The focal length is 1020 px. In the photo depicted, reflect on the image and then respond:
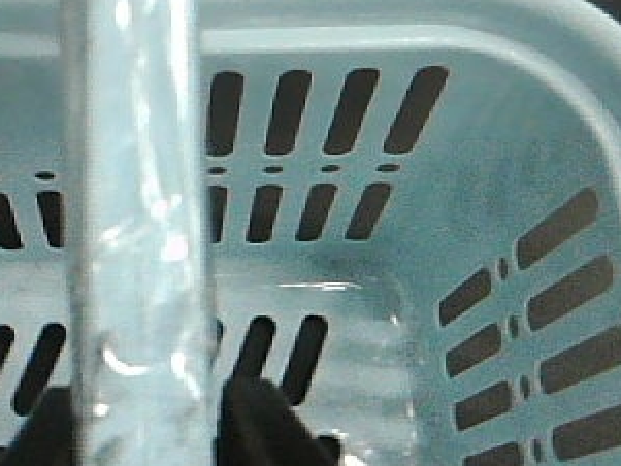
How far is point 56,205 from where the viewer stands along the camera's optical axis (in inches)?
11.34

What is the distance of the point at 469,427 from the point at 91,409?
0.24m

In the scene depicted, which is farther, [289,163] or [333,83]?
[289,163]

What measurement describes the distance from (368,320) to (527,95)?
13.2 centimetres

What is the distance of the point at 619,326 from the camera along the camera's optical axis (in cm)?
24.1

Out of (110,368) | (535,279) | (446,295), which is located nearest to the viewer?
(110,368)

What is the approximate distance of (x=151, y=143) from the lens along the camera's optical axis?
9.7cm

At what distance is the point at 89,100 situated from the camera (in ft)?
0.32

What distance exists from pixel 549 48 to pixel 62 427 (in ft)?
0.53

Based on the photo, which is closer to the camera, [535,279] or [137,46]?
[137,46]

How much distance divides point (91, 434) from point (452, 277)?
0.771 feet

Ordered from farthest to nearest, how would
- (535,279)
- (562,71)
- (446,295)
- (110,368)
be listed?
1. (446,295)
2. (535,279)
3. (562,71)
4. (110,368)

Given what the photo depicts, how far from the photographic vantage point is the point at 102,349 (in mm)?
93

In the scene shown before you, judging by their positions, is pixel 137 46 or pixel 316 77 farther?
pixel 316 77

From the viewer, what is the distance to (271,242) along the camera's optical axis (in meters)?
0.34

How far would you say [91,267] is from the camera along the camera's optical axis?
3.70 inches

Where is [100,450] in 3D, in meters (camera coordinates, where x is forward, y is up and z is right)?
(0.091, -0.020, -0.019)

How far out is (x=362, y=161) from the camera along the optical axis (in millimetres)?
284

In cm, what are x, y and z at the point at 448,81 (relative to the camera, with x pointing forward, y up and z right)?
(24.5, 3.5, 3.2)

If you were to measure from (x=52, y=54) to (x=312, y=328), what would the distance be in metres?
0.16

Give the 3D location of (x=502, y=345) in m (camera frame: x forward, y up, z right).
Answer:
(0.296, -0.031, 0.052)

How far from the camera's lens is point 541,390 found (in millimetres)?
272

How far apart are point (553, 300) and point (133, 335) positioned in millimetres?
198
